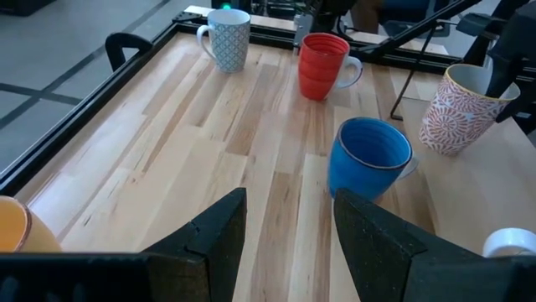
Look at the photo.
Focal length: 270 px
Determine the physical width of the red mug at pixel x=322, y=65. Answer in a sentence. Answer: Edge to edge, the red mug at pixel x=322, y=65 spans 4.6 inches.
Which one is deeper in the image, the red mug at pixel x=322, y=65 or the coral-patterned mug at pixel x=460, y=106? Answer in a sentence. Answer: Comparing the red mug at pixel x=322, y=65 and the coral-patterned mug at pixel x=460, y=106, the more distant object is the red mug.
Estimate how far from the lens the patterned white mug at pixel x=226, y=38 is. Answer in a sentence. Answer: Relative to the camera, the patterned white mug at pixel x=226, y=38 sits at a depth of 20.5 inches.
